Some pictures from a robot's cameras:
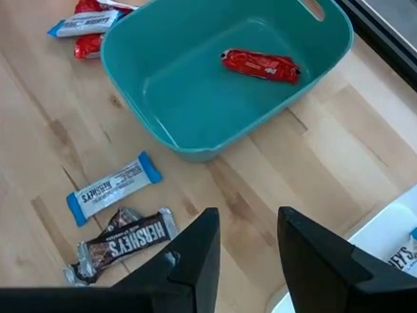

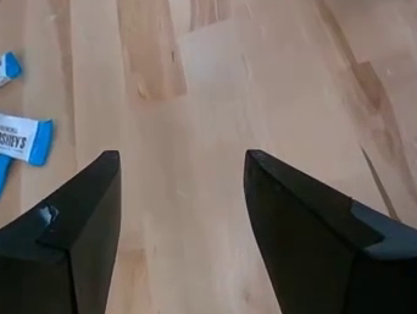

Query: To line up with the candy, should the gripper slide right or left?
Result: left
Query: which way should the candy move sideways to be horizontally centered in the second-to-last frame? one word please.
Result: left
